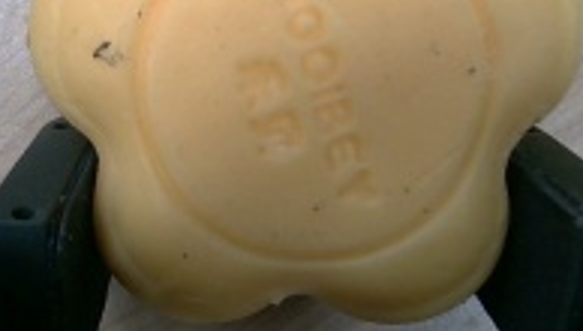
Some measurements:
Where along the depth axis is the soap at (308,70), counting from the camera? About 2.4in.
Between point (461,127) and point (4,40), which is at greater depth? Point (4,40).
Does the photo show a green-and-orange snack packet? No.
